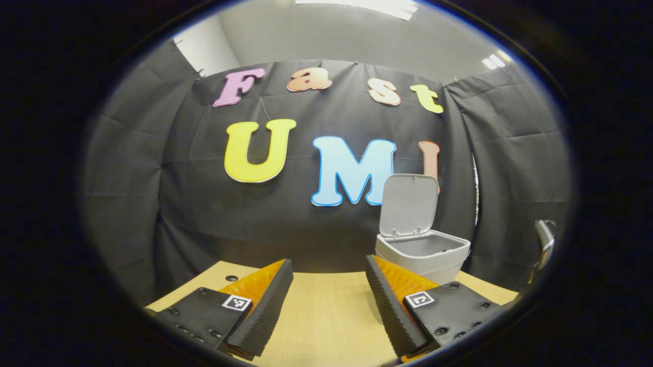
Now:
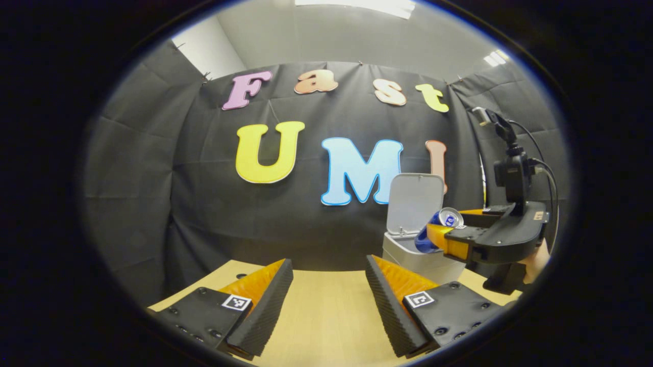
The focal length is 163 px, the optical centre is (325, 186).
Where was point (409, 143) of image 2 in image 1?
[402, 144]
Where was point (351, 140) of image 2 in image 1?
[344, 140]
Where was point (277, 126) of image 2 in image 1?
[268, 124]
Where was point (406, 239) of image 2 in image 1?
[399, 241]
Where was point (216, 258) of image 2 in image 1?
[205, 259]
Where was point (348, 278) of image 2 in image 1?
[340, 280]
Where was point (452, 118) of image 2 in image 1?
[447, 119]
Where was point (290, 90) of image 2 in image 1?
[283, 87]
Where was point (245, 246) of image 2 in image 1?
[233, 247]
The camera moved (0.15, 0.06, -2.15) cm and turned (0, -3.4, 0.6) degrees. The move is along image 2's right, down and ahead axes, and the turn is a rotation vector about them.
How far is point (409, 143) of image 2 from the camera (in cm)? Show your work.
In image 1: (402, 144)
Lens distortion: too large to triangulate
Depth ≈ 80.5 cm
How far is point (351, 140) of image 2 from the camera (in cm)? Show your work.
In image 1: (344, 140)
Lens distortion: too large to triangulate
Depth ≈ 80.4 cm
